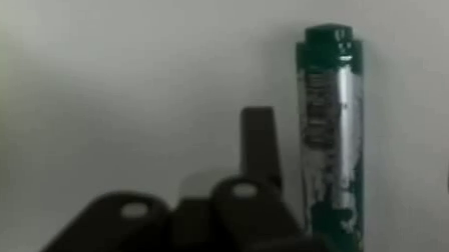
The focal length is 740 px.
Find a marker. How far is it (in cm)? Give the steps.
Location: (331, 135)
Edge pixels: (299, 151), (363, 151)
Span in the image = 363 - 299 = 64 px
True span: about 1.8 cm
Depth = focal length * true span / span in the image = 740 * 1.8 / 64 = 20.8 cm
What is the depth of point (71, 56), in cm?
23.3
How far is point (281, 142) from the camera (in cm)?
23.1
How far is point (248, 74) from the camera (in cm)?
22.9
